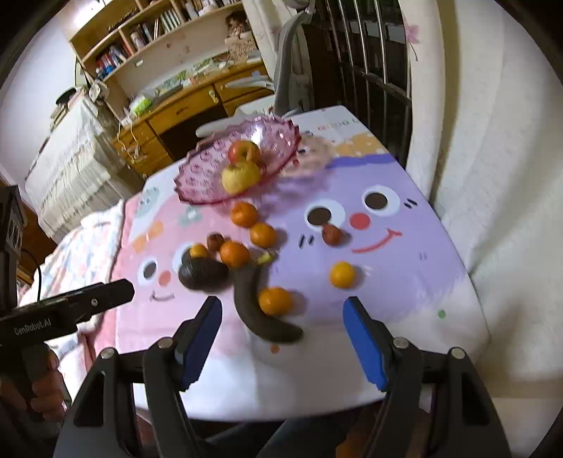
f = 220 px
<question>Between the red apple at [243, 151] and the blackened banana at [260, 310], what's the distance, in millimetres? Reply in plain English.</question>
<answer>The straight-line distance between the red apple at [243, 151] and the blackened banana at [260, 310] is 316 mm.</answer>
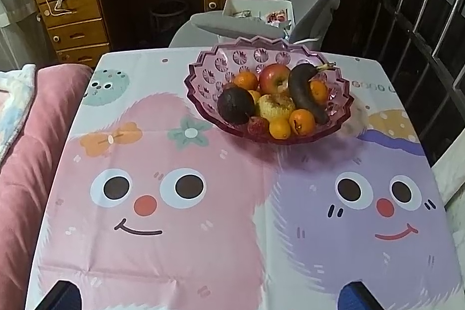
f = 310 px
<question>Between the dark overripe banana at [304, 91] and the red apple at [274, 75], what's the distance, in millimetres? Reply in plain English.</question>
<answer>The straight-line distance between the dark overripe banana at [304, 91] and the red apple at [274, 75] is 70 mm.</answer>
